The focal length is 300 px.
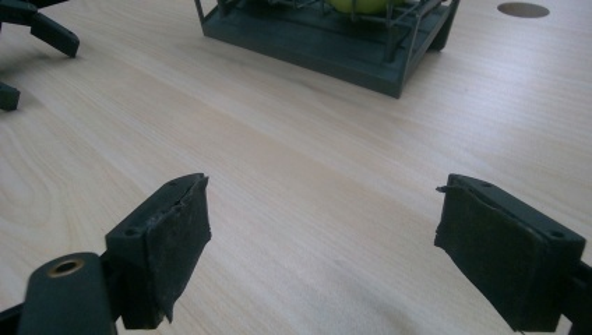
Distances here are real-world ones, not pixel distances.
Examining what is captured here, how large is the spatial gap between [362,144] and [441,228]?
0.344 feet

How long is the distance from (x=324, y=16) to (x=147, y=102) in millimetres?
171

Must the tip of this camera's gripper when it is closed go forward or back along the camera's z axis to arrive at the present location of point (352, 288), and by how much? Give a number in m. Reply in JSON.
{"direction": "forward", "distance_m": 0.022}

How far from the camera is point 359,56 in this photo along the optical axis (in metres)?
0.24

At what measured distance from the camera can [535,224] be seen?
6.8 cm

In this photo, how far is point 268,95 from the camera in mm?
242

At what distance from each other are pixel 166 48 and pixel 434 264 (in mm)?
317

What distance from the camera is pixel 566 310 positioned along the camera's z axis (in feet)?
0.21

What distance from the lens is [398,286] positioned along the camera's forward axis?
0.437ft

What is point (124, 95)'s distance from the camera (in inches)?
10.11

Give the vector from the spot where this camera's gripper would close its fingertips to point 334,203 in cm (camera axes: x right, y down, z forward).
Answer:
(1.2, 1.3, 5.4)

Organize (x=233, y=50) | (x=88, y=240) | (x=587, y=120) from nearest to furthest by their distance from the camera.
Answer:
1. (x=88, y=240)
2. (x=587, y=120)
3. (x=233, y=50)

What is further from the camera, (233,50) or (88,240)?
(233,50)

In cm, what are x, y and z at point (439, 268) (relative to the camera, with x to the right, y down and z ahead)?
(6.5, 4.6, 13.7)

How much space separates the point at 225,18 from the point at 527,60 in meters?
0.28

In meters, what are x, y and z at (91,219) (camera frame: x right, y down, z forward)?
(-0.114, 0.029, 0.168)

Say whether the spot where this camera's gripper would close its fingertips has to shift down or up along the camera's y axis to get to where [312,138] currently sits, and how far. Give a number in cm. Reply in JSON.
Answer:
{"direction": "up", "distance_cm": 2.5}

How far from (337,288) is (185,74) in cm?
23.0

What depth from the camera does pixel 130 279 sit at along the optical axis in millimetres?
64

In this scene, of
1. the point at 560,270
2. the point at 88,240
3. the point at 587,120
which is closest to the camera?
the point at 560,270

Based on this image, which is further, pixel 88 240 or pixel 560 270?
pixel 88 240

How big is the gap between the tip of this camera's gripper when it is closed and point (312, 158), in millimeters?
79

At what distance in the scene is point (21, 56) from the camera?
324 mm

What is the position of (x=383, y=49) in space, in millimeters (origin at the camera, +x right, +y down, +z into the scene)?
(69, -93, 238)

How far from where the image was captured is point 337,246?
0.487 feet

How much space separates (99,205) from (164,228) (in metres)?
0.13

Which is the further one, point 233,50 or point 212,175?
point 233,50
